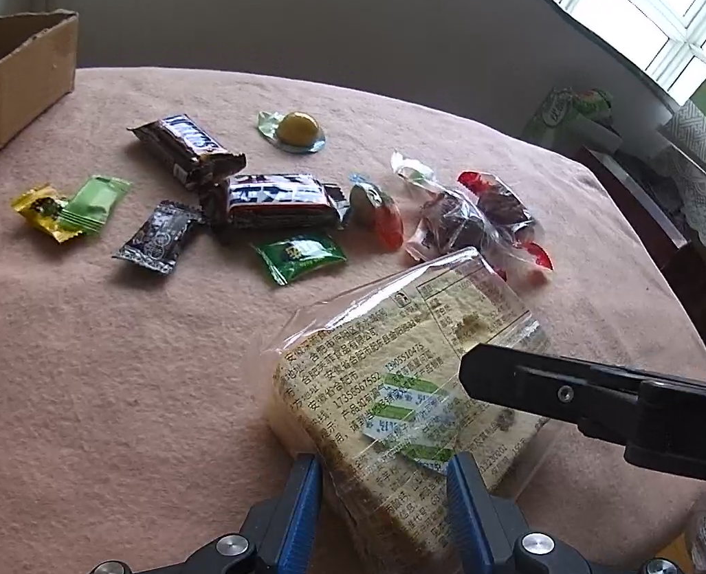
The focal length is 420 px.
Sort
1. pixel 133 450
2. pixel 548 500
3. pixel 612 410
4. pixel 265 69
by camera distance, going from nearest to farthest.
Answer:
pixel 612 410 < pixel 133 450 < pixel 548 500 < pixel 265 69

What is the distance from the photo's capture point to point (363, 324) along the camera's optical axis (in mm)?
131

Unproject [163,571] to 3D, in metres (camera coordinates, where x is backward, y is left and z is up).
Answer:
(-0.064, 0.040, -0.054)

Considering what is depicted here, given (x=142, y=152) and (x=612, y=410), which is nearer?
(x=612, y=410)

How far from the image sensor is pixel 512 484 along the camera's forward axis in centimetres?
12.9

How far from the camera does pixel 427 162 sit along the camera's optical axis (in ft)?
1.040

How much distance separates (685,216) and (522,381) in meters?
1.258

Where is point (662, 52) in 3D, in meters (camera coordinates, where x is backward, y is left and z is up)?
(-1.482, -1.503, 1.295)

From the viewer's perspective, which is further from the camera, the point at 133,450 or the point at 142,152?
the point at 142,152

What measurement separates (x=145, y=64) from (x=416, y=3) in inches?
19.76

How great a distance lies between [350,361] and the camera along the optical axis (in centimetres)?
12.2

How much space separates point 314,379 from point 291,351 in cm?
1.0

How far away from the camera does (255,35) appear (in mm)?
657

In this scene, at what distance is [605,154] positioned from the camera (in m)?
0.870

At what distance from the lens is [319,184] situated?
0.726 feet

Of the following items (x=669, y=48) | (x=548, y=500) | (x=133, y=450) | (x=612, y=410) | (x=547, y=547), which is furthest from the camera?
(x=669, y=48)

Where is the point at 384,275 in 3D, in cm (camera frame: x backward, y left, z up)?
(-21.6, -1.6, 0.6)

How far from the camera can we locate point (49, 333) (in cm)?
13.5

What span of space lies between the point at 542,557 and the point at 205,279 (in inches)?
6.36

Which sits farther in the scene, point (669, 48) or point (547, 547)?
point (669, 48)

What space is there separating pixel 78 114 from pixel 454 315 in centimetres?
27.7

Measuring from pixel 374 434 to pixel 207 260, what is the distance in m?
0.116

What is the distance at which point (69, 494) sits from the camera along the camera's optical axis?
0.102 metres
